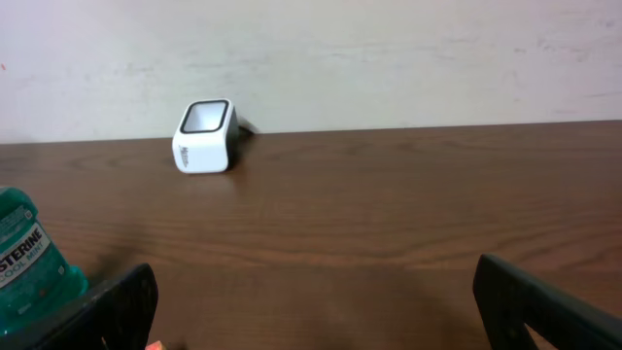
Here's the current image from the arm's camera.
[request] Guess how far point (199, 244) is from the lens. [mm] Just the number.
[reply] 361
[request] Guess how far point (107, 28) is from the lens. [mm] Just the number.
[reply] 559
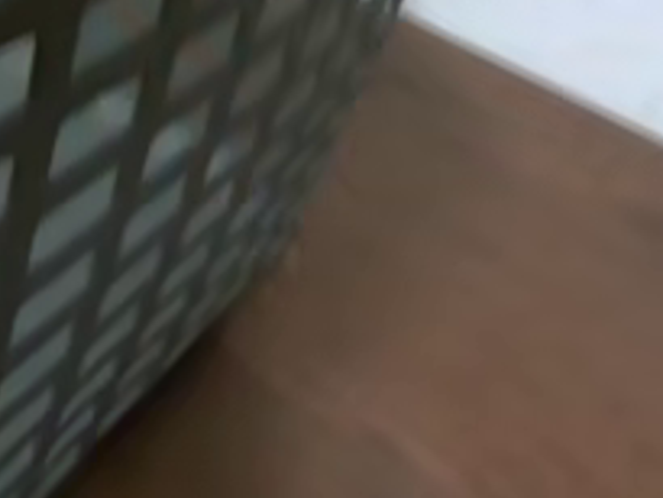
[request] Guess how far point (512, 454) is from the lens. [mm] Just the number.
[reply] 444
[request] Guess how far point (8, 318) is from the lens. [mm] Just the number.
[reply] 202
